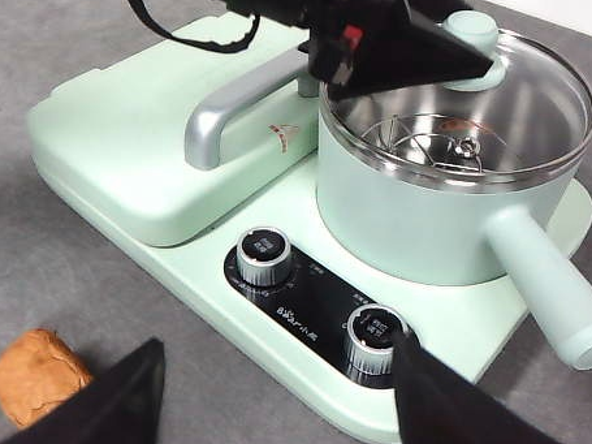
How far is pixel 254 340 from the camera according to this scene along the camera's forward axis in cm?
33.7

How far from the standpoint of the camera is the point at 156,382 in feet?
0.369

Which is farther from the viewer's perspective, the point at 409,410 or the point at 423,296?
the point at 423,296

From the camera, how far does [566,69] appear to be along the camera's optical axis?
36.2cm

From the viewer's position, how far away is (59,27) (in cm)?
68.3

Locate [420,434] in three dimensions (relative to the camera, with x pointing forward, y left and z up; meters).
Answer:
(0.103, -0.022, -0.037)

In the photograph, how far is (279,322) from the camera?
0.342 meters

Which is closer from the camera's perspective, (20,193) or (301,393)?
(301,393)

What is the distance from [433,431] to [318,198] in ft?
1.004

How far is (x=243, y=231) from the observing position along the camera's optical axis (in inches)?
15.37

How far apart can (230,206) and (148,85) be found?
0.128 m

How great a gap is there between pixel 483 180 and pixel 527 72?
117mm

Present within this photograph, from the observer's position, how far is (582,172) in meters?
0.524

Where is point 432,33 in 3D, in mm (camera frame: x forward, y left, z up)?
(303, -70, 97)

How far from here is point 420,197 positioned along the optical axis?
31.3 cm

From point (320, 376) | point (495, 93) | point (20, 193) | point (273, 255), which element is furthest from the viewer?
point (20, 193)

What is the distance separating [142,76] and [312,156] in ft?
0.488

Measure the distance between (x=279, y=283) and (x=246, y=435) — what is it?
9.2cm

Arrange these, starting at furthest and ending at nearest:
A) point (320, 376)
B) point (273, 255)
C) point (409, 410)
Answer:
point (273, 255) > point (320, 376) > point (409, 410)

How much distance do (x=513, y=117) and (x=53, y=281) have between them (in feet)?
1.103

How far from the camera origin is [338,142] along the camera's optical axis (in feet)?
1.089

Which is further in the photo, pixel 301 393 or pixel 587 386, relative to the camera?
pixel 587 386

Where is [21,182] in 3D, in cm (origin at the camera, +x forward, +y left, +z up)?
(49.8, 23.6, 3.4)
